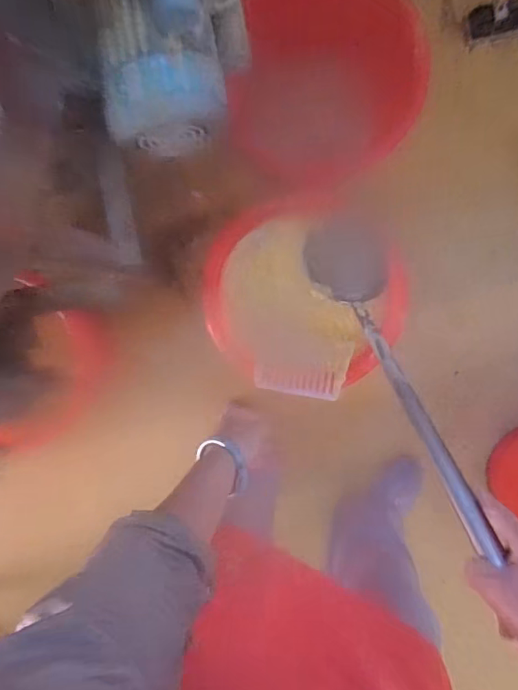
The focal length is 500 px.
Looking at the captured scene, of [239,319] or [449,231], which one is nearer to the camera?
[239,319]

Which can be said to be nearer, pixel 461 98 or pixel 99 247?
pixel 99 247

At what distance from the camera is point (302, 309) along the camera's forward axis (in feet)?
2.813

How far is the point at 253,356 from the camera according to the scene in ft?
2.775

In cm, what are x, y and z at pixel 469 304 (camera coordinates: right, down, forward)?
(46.1, -9.1, 113.0)

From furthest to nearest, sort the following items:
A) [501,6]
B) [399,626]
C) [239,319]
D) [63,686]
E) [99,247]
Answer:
[501,6], [239,319], [99,247], [399,626], [63,686]

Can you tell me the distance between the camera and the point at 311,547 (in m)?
1.075

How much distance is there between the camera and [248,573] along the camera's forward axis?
1.870 ft

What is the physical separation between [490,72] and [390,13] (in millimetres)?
387

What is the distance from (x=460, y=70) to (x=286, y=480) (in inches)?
37.51

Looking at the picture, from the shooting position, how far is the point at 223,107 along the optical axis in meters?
0.649

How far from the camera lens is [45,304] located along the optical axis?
2.518 feet

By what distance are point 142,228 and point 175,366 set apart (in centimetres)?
32.5

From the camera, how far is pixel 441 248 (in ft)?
3.743

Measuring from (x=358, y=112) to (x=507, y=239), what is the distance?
1.522 feet

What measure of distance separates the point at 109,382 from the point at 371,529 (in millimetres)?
637

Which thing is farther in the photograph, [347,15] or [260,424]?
[260,424]

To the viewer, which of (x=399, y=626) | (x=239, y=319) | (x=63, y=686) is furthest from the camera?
(x=239, y=319)

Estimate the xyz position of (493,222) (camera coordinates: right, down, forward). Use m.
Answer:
(0.504, -0.267, 1.113)

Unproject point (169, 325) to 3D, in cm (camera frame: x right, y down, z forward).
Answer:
(-21.1, -4.5, 113.5)

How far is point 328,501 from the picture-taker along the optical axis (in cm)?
108.4

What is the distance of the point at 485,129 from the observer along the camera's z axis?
1095mm

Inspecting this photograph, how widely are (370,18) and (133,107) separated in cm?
46.2
